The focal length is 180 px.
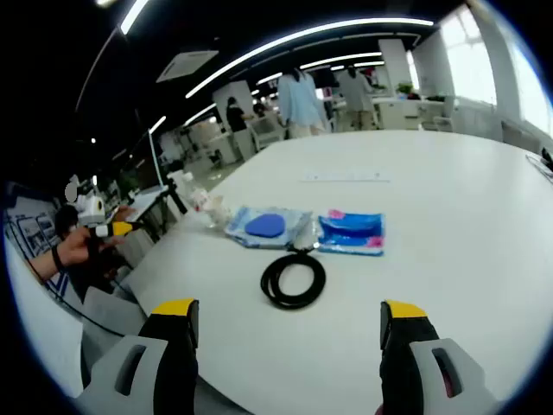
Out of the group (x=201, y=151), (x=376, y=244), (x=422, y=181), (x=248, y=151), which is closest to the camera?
(x=376, y=244)

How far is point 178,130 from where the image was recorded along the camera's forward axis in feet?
12.86

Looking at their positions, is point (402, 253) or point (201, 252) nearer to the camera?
point (402, 253)

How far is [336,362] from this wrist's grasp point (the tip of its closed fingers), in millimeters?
144

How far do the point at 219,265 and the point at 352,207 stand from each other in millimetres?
328

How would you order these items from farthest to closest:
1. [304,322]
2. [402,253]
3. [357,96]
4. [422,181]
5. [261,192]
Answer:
[357,96], [261,192], [422,181], [402,253], [304,322]

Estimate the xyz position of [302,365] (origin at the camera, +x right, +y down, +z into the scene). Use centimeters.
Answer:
(2.4, 19.2, 17.8)

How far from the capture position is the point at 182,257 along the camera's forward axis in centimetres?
45.1

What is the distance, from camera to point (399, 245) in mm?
277

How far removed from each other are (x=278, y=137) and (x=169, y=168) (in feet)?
10.55

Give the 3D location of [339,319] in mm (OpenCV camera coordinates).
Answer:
(76, 143, 218)

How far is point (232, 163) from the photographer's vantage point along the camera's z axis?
12.589 feet

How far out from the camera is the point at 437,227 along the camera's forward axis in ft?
0.88

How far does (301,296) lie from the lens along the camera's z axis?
258 millimetres

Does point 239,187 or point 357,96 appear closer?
point 239,187

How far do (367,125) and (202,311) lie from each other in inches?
114.42

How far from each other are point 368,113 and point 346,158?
7.397 feet

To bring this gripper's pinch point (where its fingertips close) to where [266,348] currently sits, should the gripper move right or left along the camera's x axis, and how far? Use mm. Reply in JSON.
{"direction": "left", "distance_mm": 36}

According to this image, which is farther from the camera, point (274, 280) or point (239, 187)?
point (239, 187)

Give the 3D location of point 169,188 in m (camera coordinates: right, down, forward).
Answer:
(-0.449, -0.107, 0.612)

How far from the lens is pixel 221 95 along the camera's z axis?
3.70 meters

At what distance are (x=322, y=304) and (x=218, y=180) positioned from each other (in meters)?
3.42

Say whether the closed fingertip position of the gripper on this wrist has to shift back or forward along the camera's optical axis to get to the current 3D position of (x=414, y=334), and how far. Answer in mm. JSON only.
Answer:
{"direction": "back", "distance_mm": 74}

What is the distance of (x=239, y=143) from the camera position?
3260mm

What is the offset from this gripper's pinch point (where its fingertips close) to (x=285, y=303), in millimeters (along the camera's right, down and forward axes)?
(-9, 77, 131)

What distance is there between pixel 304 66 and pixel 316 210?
4.33 metres

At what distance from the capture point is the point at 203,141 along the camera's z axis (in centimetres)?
403.7
